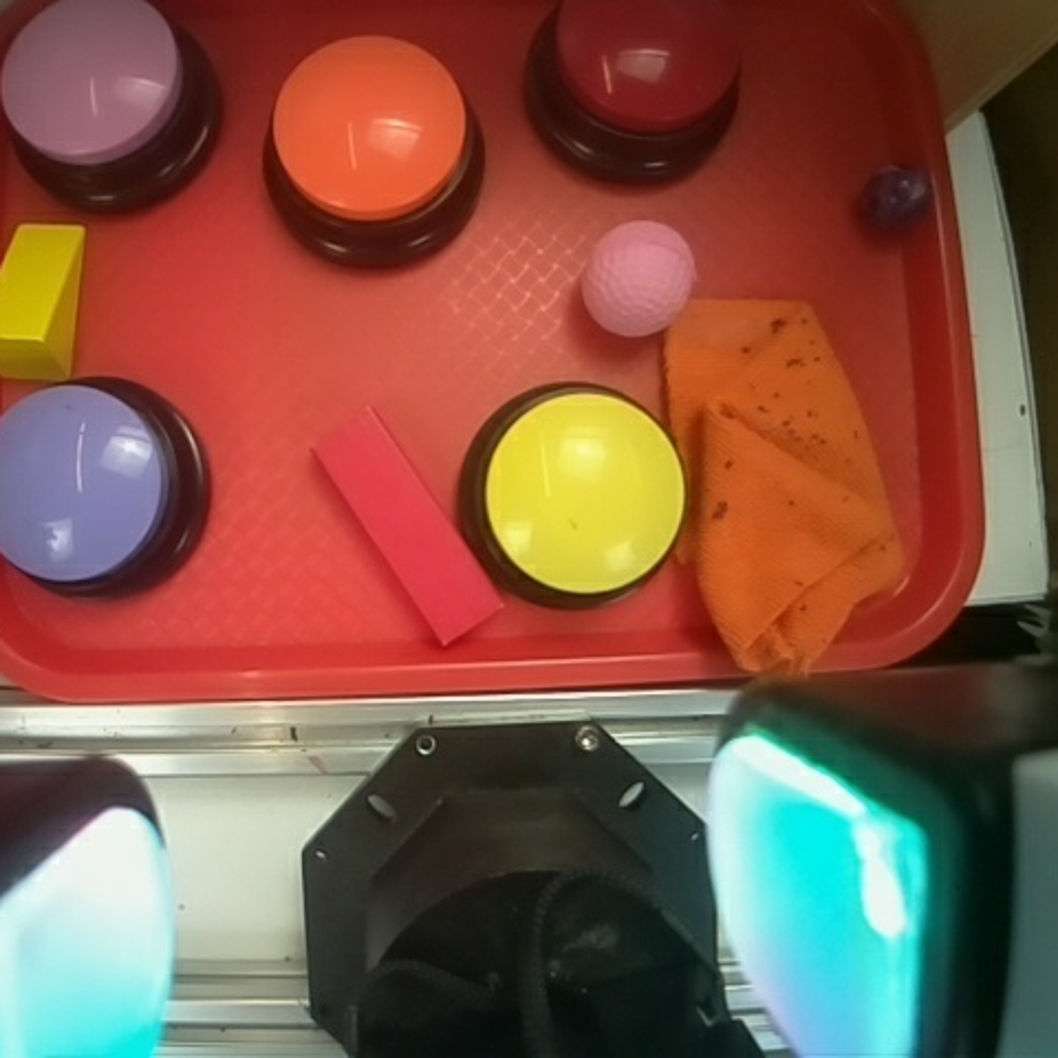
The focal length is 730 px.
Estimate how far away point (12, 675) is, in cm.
26.8
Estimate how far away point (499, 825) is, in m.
0.227
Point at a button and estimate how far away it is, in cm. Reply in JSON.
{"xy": [91, 87], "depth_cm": 25.2}
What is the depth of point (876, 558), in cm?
26.0
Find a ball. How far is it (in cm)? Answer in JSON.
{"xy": [638, 274], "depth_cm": 25.4}
